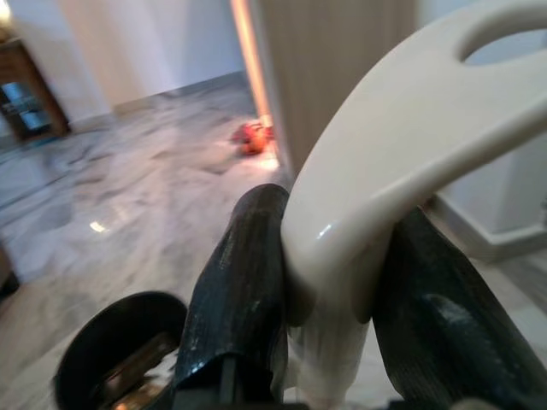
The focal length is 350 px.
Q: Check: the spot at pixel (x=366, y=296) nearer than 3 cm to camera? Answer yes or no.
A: no
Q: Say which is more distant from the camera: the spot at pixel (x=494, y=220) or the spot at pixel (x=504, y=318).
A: Of the spot at pixel (x=494, y=220) and the spot at pixel (x=504, y=318), the more distant from the viewpoint is the spot at pixel (x=494, y=220).
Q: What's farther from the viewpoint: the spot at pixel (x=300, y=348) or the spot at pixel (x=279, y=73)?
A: Between the spot at pixel (x=300, y=348) and the spot at pixel (x=279, y=73), the one lying at greater depth is the spot at pixel (x=279, y=73).
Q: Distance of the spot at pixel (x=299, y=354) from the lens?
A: In this image, the depth of the spot at pixel (x=299, y=354) is roughly 9 cm.
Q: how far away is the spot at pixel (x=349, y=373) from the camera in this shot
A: From where the picture was taken, the spot at pixel (x=349, y=373) is about 10 cm away.
